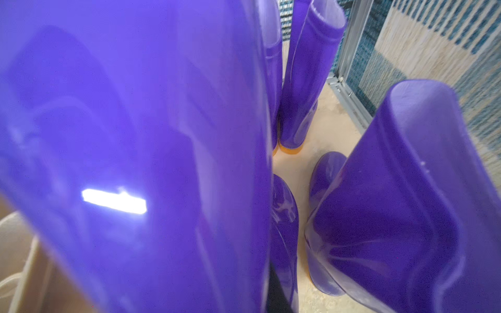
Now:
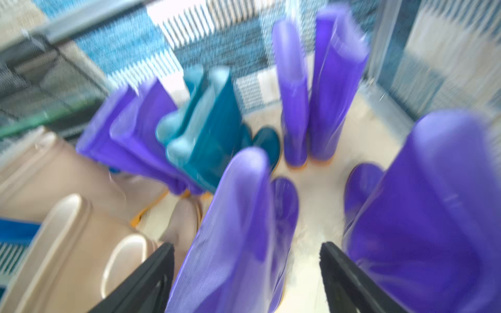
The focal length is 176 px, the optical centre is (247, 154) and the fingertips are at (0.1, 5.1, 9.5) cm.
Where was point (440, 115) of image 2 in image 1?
[413, 84]
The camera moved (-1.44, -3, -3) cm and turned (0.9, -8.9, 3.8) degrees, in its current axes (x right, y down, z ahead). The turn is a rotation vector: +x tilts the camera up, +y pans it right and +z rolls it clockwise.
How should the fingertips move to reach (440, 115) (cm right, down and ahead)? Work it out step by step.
Same point in image 1: (413, 84)
Lens distortion: small
With the camera's turn undone = (413, 84) rotated by (-0.9, 8.9, -3.8) degrees = (466, 61)
Disparity in y = 61 - 115 = -54 px
Pixels from centre = 61 - 154 = -93 px
Depth = (focal length * move down - pixels from centre * move ahead) / disparity = (176 * (-3) - (-93) * (-3)) / (-54) = (-528 - 279) / (-54) = -807 / (-54) = 14.9 cm
Right of the camera: about 16.4 cm
Down from the camera: about -3.1 cm
Offset = (right, down, depth) - fingertips = (16.4, -3.1, 14.9) - (0.1, 5.1, 9.5) = (16.3, -8.2, 5.4) cm
Between the fingers? no
